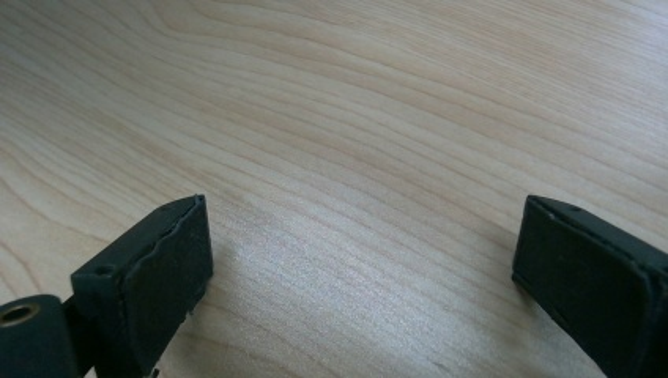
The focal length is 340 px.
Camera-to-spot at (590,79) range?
~13.5 cm
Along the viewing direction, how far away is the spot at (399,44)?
~14.4 cm
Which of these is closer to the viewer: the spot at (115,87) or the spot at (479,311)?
The spot at (479,311)
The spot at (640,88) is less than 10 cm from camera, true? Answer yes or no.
No
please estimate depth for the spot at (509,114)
~12.8 cm
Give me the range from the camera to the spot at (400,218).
~11.0 cm
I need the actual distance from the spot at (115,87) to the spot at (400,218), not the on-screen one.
~12.1 cm
